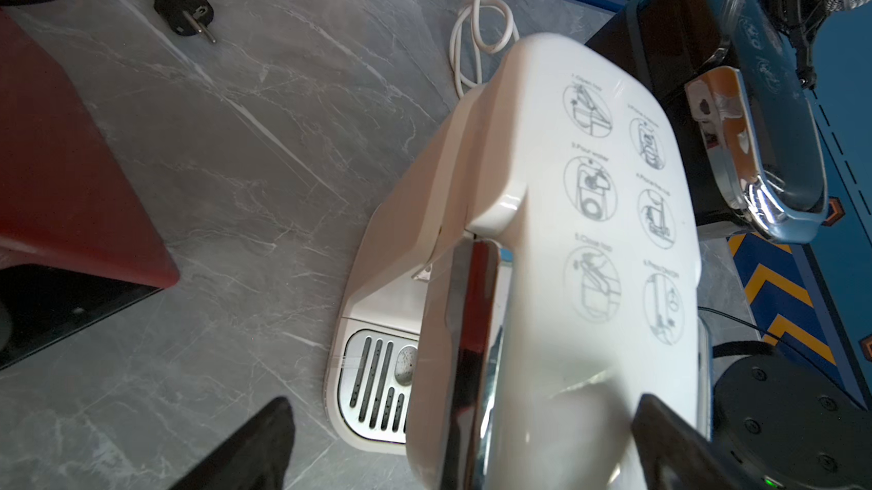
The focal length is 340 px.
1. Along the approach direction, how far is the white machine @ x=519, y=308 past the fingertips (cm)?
1.4 centimeters
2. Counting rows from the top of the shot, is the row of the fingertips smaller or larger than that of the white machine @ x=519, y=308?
larger
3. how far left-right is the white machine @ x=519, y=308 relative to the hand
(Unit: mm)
right by 15 millimeters
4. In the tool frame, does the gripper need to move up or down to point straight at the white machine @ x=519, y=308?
up
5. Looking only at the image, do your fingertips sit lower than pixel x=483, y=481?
no
